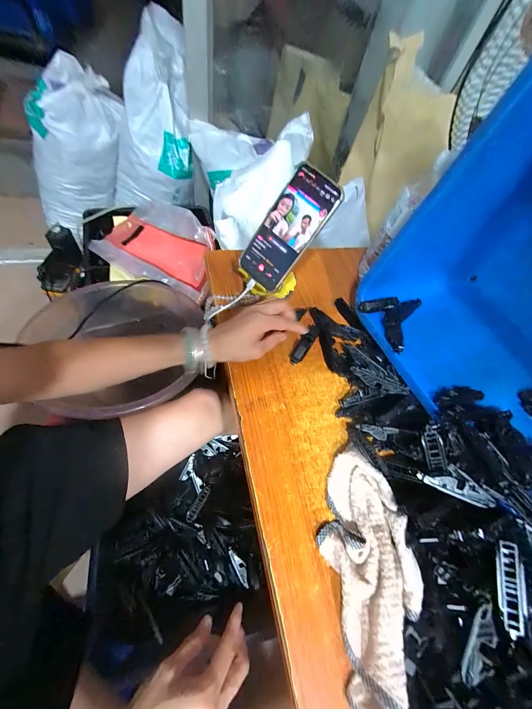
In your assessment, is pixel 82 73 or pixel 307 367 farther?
pixel 82 73

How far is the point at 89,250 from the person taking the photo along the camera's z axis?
0.832 metres

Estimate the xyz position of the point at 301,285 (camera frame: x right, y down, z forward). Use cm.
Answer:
(6.6, -12.5, 50.6)

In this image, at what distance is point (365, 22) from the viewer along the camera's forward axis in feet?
3.854

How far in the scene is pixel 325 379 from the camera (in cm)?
41.1

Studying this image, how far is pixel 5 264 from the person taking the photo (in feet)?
3.758

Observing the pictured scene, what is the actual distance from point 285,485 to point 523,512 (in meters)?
0.257

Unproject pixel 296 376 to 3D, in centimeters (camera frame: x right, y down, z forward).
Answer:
(4.5, 3.5, 40.5)

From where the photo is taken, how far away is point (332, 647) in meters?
0.253

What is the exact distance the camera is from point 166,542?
0.524 m

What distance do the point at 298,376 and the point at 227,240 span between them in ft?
1.143

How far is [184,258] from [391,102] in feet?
2.482

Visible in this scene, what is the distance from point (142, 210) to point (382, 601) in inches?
44.30

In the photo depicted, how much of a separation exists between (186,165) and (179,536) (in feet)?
3.527

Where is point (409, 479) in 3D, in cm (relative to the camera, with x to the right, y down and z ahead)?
(17.8, 15.6, 32.9)

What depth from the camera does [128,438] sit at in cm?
44.5

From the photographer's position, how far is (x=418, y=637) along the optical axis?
0.250 m

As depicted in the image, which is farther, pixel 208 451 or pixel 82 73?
pixel 82 73

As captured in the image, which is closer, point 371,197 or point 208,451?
point 208,451

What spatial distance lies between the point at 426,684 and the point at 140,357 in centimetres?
43.4

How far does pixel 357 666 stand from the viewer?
0.243 m

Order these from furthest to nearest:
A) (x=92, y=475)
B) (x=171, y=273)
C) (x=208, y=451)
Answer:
(x=171, y=273) > (x=208, y=451) > (x=92, y=475)

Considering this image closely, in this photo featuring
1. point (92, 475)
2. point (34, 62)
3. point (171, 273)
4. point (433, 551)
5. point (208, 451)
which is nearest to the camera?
point (433, 551)
